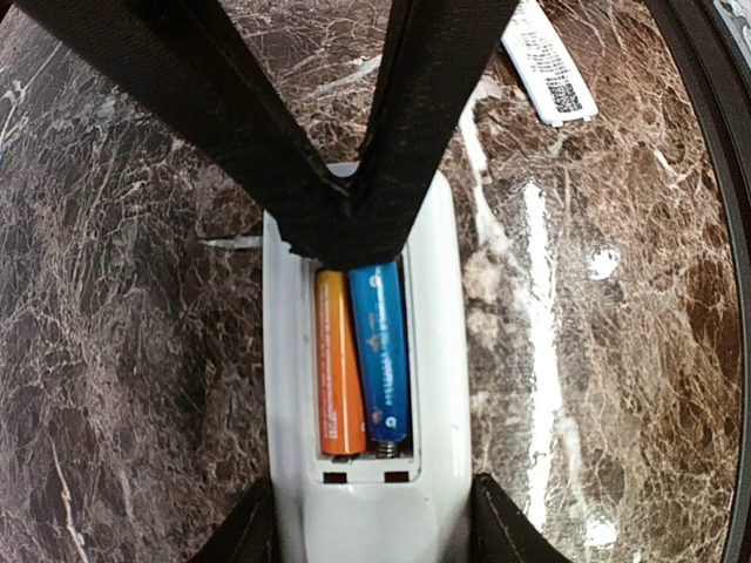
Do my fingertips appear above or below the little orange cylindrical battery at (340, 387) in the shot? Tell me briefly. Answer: In the shot, the fingertips are below the little orange cylindrical battery at (340, 387).
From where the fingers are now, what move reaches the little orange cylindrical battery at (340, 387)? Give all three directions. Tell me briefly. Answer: Approximately 1 cm to the left, 3 cm up and 1 cm forward.
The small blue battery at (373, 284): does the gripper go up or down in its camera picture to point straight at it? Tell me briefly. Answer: I'd say up.
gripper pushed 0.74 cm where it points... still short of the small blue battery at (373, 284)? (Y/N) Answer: Y
